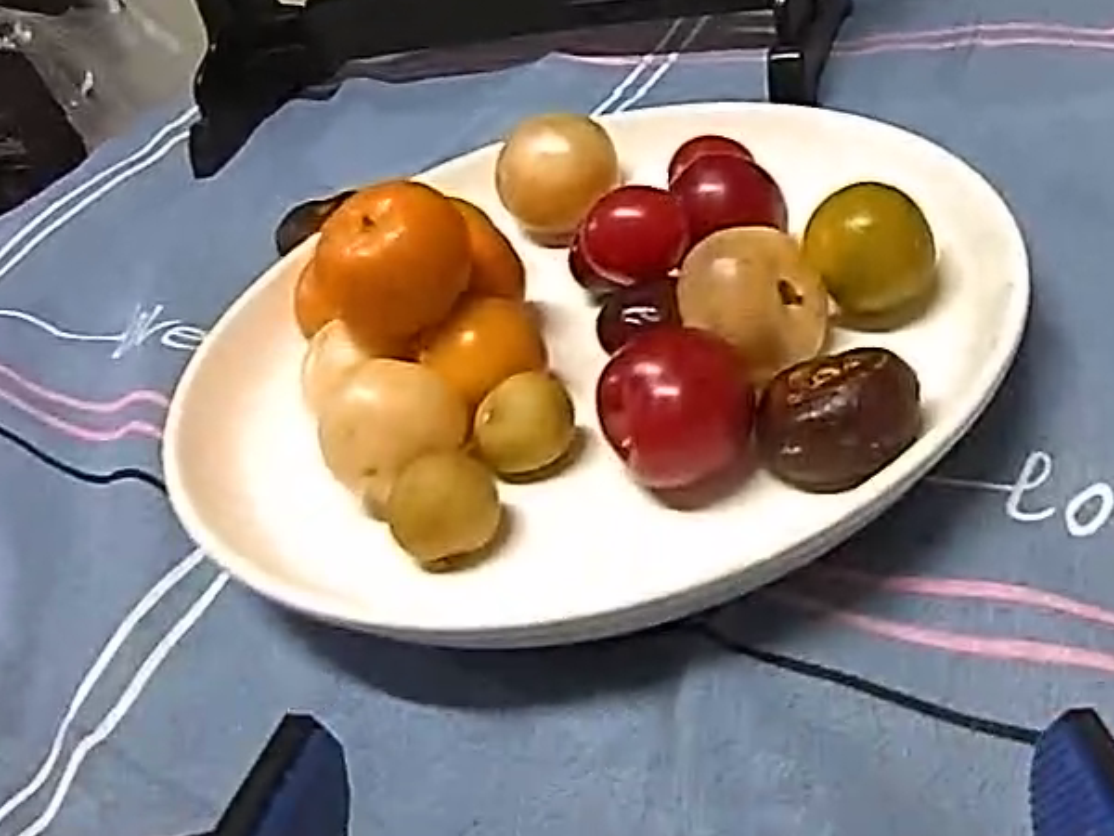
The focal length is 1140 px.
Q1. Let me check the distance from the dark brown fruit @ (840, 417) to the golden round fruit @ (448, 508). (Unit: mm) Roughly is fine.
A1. 97

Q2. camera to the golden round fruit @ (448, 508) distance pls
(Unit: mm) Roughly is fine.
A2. 275

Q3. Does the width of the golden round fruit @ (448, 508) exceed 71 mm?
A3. Nope

